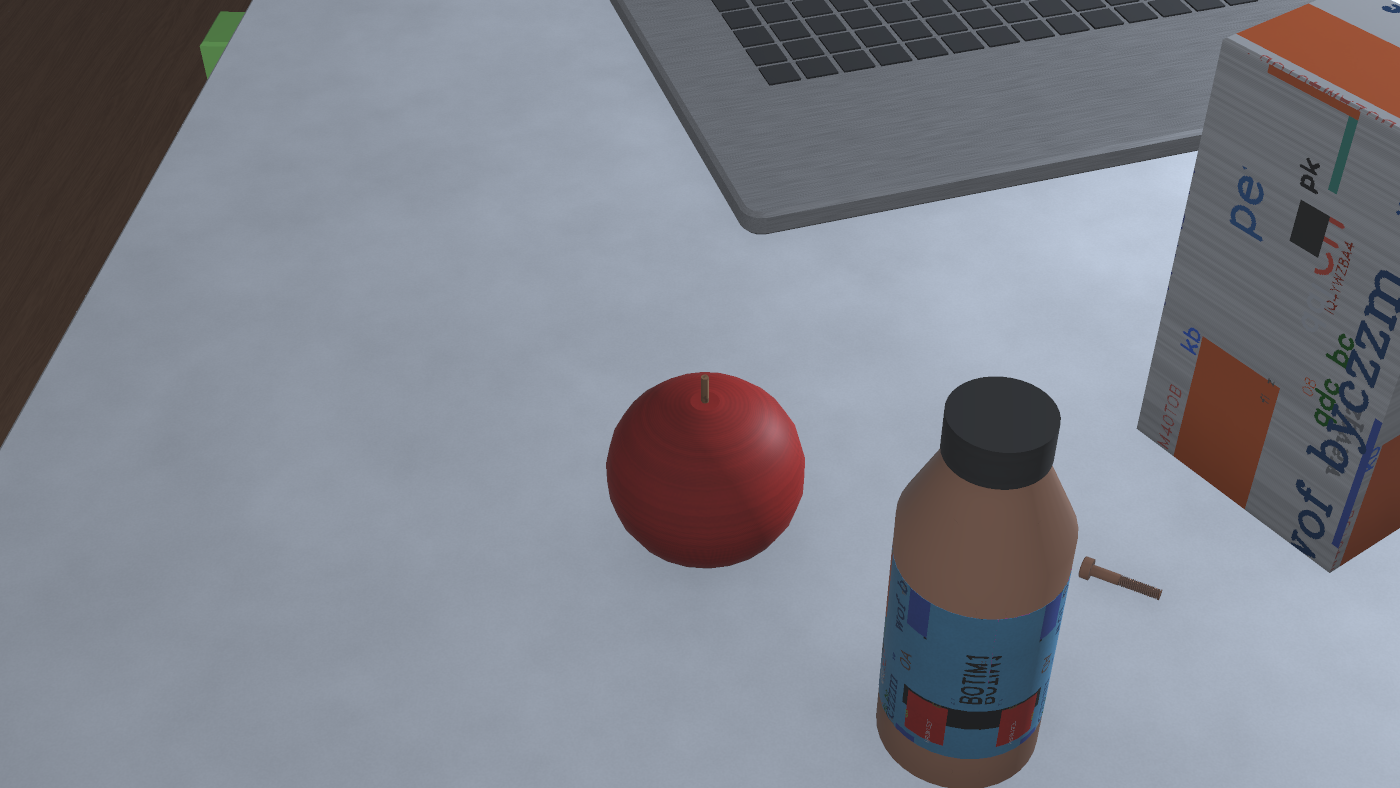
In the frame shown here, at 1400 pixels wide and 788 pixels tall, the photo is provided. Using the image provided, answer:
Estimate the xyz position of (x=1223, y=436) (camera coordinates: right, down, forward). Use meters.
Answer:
(0.182, 0.015, 0.576)

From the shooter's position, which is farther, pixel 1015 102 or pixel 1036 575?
pixel 1015 102

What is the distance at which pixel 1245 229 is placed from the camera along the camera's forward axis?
1.741 feet

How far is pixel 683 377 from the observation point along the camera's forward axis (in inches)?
21.71

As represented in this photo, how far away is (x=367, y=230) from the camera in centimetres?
71.6

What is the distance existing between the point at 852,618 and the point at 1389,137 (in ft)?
0.724

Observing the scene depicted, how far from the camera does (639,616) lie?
0.548 meters

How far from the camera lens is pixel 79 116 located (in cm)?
241.0

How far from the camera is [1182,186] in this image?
2.415ft

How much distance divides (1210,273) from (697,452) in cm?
18.3

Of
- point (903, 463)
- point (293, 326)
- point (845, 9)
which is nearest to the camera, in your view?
point (903, 463)

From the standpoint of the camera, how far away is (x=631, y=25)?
2.729 feet

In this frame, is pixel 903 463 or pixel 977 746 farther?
pixel 903 463

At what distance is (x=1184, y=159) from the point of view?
0.752 meters

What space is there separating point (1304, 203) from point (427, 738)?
0.316 metres

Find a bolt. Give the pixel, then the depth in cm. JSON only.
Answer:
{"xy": [1115, 578], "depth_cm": 55.2}

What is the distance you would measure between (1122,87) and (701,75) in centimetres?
19.8

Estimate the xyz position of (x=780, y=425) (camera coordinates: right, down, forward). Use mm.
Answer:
(26, 10, 540)
